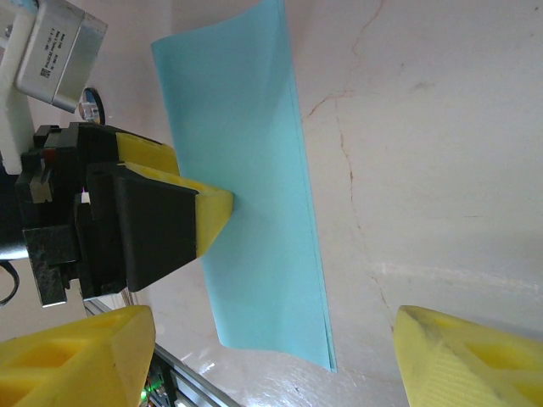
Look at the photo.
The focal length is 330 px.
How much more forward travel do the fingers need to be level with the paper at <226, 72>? 0.130 metres
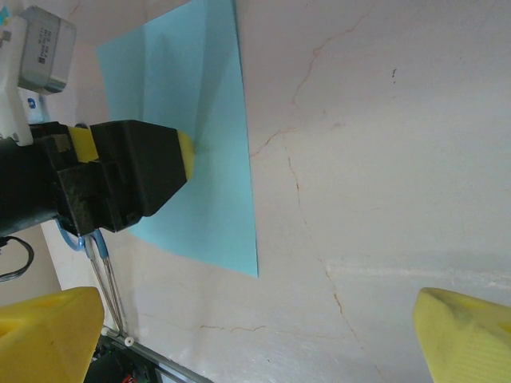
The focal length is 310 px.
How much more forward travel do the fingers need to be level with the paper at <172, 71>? 0.192 metres
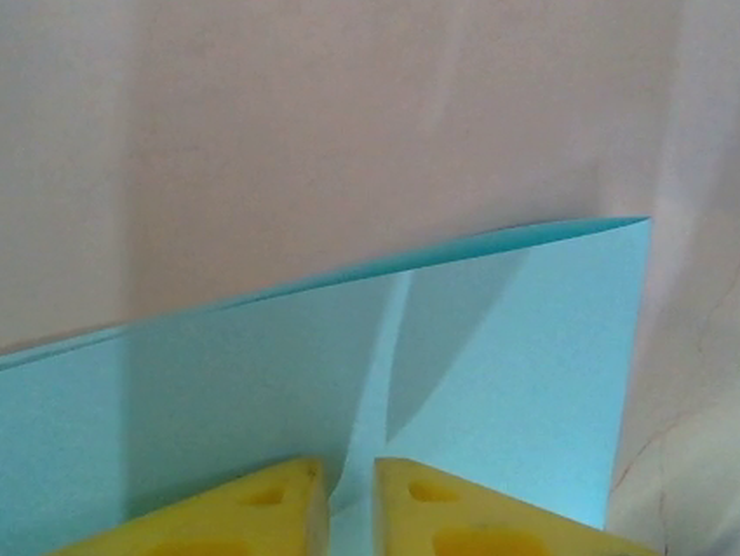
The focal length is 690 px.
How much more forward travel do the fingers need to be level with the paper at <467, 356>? 0.015 metres
